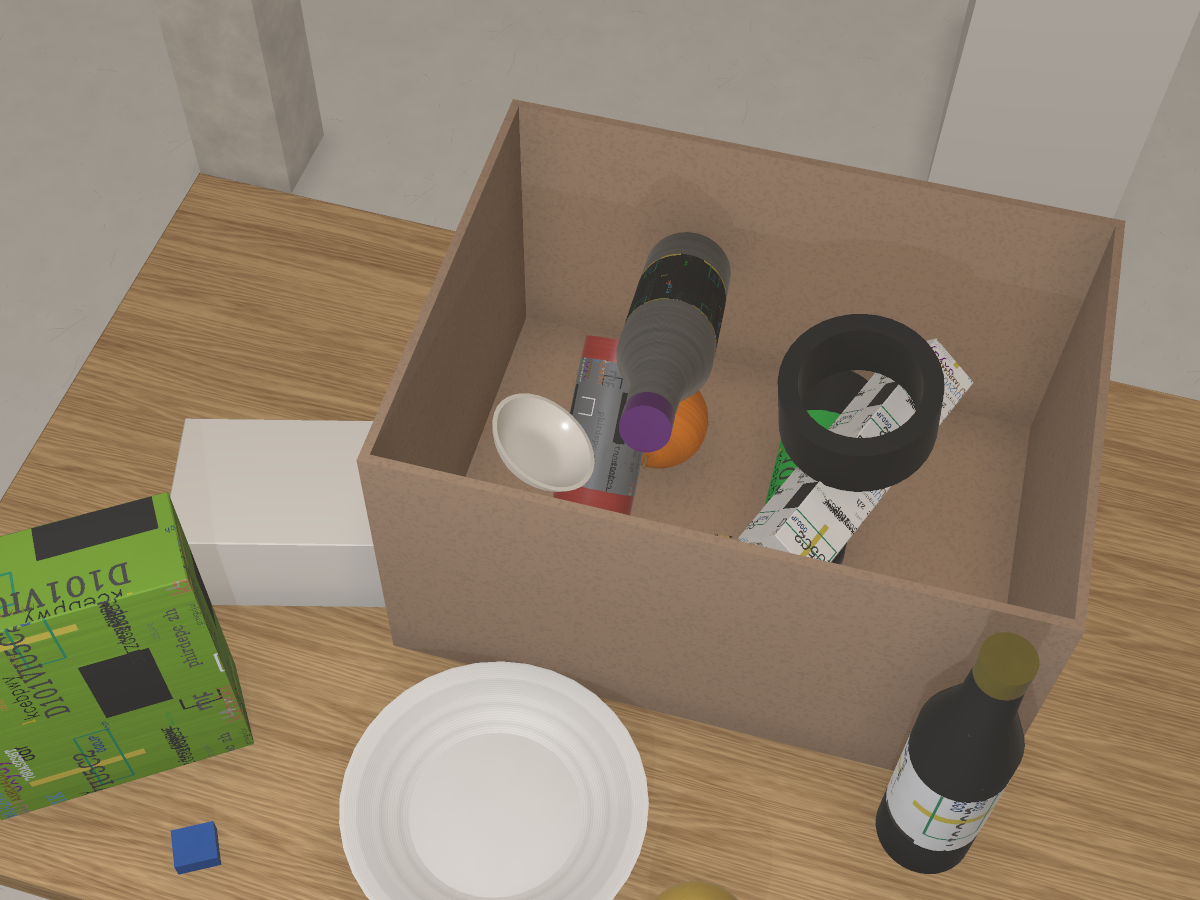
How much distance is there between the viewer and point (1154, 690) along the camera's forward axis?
3.375 feet

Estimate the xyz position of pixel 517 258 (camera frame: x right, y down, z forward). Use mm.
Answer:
(-60, -138, 1120)

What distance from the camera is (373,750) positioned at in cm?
97.4

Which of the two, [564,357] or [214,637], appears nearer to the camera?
[214,637]

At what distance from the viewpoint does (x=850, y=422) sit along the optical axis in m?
1.01

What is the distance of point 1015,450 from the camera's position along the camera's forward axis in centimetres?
113.4

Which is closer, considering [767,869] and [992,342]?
[767,869]

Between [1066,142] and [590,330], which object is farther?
[1066,142]

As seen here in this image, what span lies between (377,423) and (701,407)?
28.8 cm

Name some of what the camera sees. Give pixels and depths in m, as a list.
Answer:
- block (195, 847): 0.944 m

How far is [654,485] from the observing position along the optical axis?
3.646 feet

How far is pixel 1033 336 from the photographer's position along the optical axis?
106.7 centimetres

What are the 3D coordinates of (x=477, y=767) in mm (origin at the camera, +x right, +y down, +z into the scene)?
(-78, 202, 985)

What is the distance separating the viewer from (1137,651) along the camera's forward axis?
104.5 centimetres

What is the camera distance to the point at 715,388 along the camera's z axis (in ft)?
3.81

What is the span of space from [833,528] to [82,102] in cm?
185.1

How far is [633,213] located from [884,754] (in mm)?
400

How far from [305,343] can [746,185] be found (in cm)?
37.1
